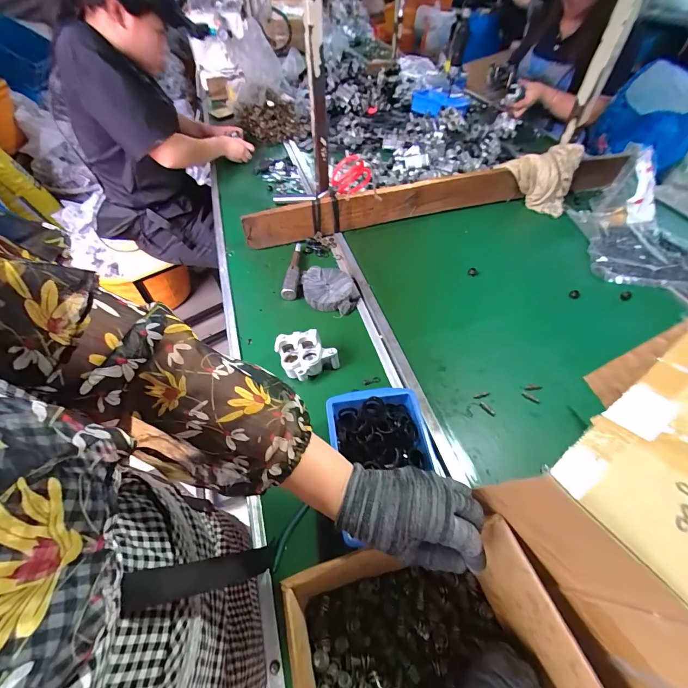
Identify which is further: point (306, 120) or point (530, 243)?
point (306, 120)

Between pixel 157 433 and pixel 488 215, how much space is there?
37.78 inches

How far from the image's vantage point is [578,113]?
0.859 m

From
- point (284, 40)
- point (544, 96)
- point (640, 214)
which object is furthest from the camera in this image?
point (284, 40)

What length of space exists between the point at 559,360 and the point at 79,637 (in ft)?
2.267

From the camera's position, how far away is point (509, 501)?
1.002 feet

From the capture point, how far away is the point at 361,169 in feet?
2.540

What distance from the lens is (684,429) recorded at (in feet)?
0.955

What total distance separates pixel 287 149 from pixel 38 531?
128.7cm

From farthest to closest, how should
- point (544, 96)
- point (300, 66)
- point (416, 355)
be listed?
point (300, 66) → point (544, 96) → point (416, 355)

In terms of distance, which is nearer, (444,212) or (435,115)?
(444,212)

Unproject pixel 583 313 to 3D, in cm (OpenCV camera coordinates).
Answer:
(48.2, -6.1, 69.4)

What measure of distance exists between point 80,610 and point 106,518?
4.0 centimetres

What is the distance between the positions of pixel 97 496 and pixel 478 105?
5.767 feet

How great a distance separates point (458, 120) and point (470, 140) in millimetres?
157

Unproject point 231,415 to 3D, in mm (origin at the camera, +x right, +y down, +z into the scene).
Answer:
(-90, 57, 276)

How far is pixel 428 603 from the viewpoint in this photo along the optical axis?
36.8 cm

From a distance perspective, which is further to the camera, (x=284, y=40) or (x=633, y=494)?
(x=284, y=40)

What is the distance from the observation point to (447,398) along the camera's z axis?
0.580 metres

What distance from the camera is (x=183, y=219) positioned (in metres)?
1.131

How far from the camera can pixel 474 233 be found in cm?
89.1

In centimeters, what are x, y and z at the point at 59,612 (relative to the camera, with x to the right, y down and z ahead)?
(-12.8, 12.0, 15.5)

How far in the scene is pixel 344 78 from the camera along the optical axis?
1.490m
